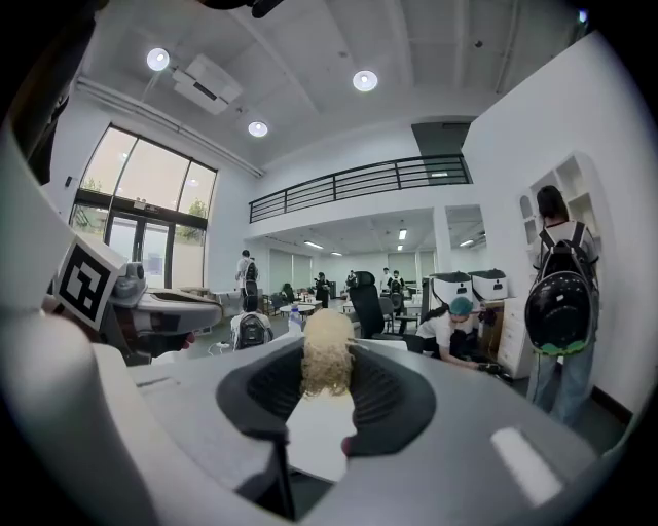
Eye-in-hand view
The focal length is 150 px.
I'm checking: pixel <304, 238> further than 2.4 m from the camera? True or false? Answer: True
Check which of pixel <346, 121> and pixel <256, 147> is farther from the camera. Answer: Pixel <256, 147>
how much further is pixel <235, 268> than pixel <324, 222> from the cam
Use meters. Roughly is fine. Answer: Approximately 0.8 m
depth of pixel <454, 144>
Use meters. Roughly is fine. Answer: Approximately 3.3 m
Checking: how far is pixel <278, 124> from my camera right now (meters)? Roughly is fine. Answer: Approximately 3.4 m
